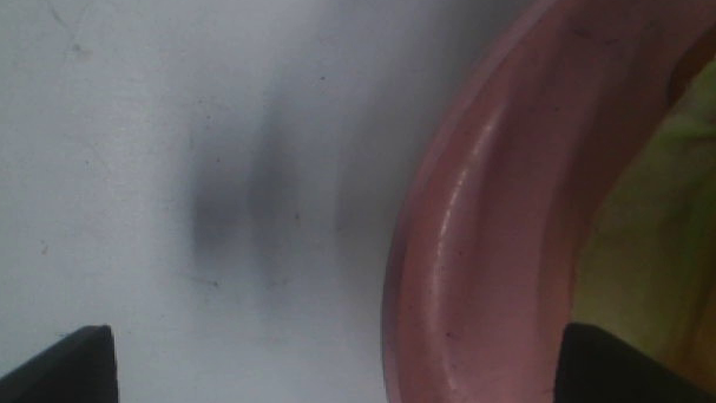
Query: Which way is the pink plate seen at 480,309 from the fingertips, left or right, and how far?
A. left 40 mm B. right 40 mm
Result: B
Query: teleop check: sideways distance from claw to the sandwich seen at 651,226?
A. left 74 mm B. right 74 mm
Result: B
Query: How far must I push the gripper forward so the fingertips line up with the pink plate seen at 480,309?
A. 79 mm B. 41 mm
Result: B
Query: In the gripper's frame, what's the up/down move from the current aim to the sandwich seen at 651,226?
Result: Up 20 mm.
